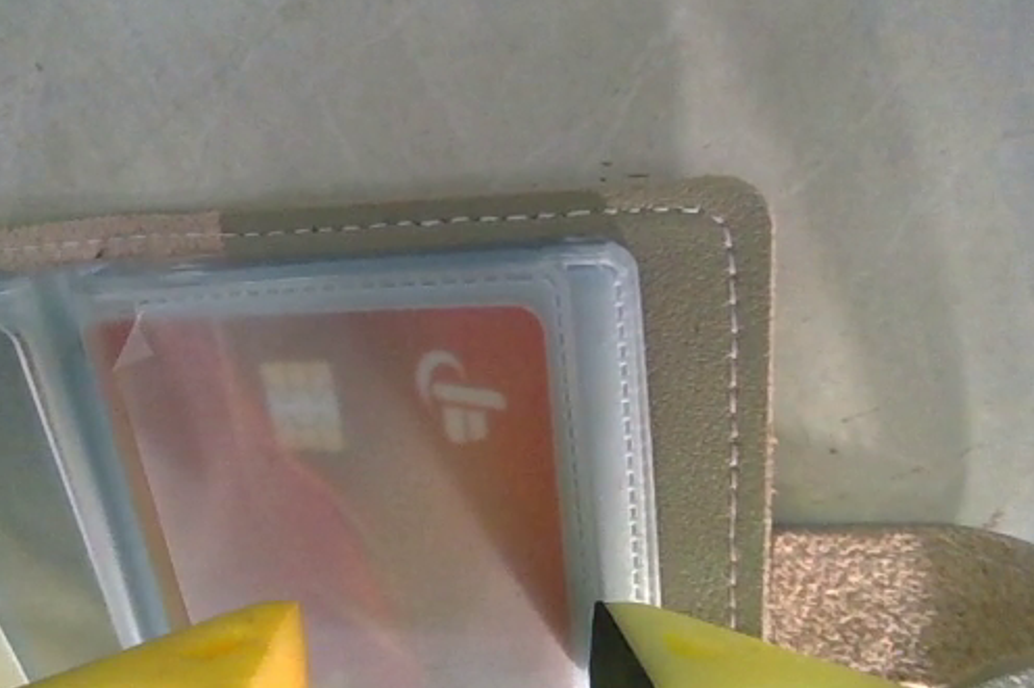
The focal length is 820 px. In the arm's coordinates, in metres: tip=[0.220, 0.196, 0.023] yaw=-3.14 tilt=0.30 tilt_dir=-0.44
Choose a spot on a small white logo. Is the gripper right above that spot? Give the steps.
Small white logo: pixel (468, 405)
Where the gripper would land: (464, 608)
Gap right in the picture ≈ 0.001 m
Gap up in the picture ≈ 0.027 m
Picture right, in the arm's axes = (cos(yaw), sin(yaw)) = (cos(-3.14), sin(-3.14)) = (-1.000, -0.002)
Picture up, in the arm's axes = (-sin(yaw), cos(yaw)) = (0.002, -1.000)
Move = gap right × picture right + gap up × picture up = 0.001 × (-1.000, -0.002) + 0.027 × (0.002, -1.000) = (-0.001, -0.027) m
Goal = tip + move = (0.220, 0.196) + (-0.001, -0.027) = (0.219, 0.169) m
Distance to move = √((-0.001)² + (-0.027)²) = 0.027 m
Lined up (within 0.02 m)? 0.027 ≥ 0.02, so no
